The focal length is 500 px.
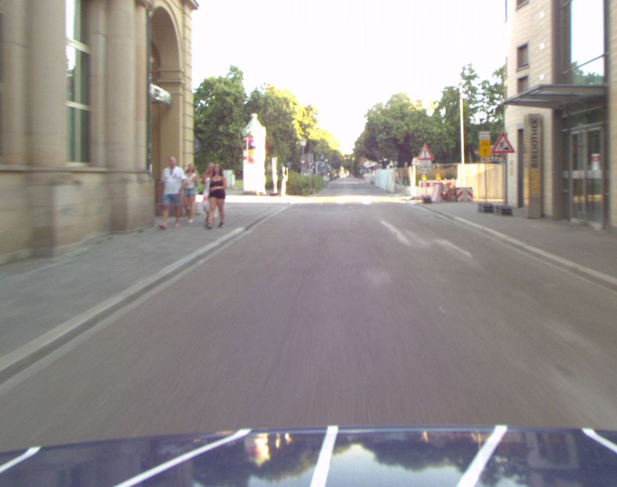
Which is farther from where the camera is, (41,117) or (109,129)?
(109,129)

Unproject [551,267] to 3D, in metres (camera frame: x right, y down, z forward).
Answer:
(4.42, 0.40, 8.95)

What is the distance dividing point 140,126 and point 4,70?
4063 millimetres

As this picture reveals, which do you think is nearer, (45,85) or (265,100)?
(45,85)

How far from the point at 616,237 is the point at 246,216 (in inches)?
438

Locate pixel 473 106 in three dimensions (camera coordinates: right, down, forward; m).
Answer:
(20.15, -16.78, 57.84)

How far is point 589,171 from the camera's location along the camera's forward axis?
12785mm

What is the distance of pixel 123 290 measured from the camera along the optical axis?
7262 mm

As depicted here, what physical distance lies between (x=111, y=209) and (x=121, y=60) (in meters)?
3.38

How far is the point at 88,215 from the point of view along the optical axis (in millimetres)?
10522

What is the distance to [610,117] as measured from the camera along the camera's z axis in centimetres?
1112

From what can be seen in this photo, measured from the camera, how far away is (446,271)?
8.40 metres

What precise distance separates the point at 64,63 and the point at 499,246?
32.6ft

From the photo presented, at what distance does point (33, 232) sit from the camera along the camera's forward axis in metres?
8.62

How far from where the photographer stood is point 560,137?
14243 mm

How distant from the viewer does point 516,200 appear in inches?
745

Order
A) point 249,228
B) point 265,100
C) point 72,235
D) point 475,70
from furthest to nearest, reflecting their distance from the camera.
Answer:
point 475,70 → point 265,100 → point 249,228 → point 72,235

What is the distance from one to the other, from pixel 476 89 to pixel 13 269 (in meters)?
58.1

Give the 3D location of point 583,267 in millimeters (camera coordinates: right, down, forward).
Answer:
(4876, 389, 8666)

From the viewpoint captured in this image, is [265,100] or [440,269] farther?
[265,100]

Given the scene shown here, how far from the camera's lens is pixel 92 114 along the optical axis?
10897mm

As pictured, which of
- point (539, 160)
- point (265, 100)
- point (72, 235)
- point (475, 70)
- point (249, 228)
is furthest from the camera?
point (475, 70)

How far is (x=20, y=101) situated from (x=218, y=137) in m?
44.2
